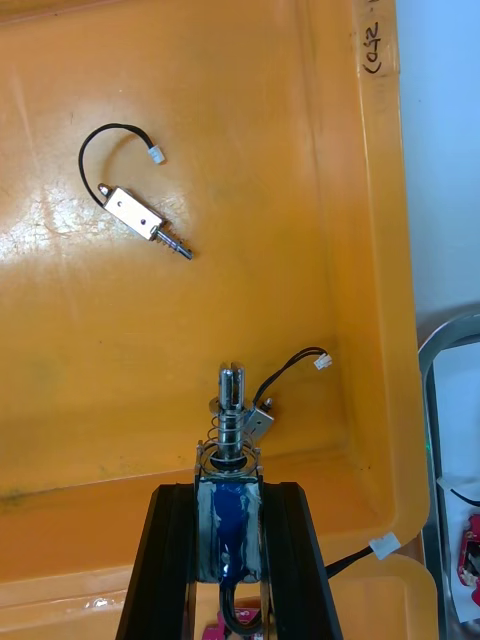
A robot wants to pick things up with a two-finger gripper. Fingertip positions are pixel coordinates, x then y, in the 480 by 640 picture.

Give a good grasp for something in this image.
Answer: [[121, 167], [134, 102]]

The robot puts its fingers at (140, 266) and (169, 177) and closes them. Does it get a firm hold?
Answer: Yes

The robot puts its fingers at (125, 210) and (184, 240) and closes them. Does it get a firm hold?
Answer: No

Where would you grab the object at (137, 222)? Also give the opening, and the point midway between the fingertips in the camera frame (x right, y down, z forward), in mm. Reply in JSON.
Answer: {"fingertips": [[137, 252], [173, 198]], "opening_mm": 36, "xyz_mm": [-42, -47, 218]}

